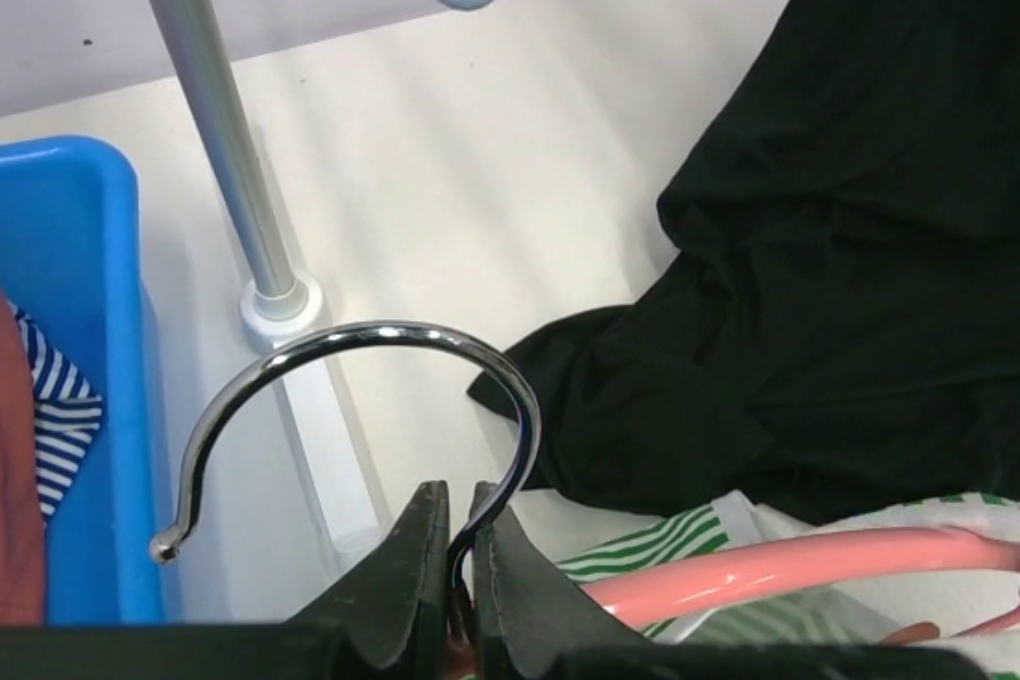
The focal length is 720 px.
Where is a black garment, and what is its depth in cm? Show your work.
Position in the image: (830, 357)
Endpoints: (774, 34), (774, 503)
Size in pixels = 503 - 34 = 469 px
True size ≈ 28.4 cm
Distance = focal length · true size / size in pixels = 720 · 28.4 / 469 = 43.6 cm
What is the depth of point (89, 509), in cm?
42.9
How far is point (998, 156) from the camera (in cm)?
41.4
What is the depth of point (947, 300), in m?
0.458
